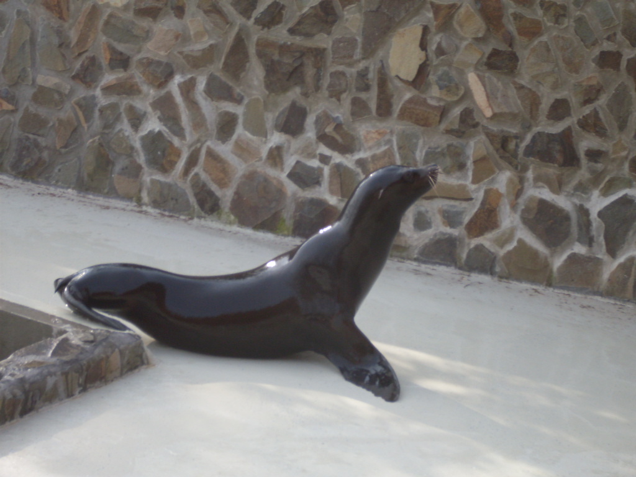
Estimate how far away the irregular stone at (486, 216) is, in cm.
894.5
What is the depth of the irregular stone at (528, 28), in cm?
870.3
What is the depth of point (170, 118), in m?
9.681
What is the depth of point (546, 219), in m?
8.738
